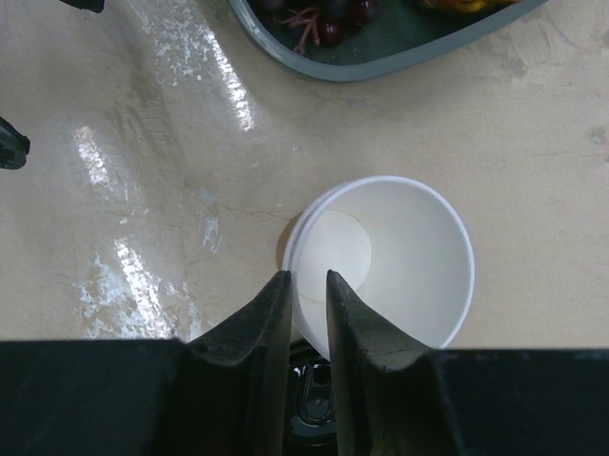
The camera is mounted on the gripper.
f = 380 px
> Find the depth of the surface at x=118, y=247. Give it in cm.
24.8 centimeters
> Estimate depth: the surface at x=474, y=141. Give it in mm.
278 millimeters
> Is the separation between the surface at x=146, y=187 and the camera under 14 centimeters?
no
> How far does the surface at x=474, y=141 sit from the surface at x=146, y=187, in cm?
23.6 centimeters
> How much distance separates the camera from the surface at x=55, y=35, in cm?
23.2 centimeters
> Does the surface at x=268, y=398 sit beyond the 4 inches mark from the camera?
no
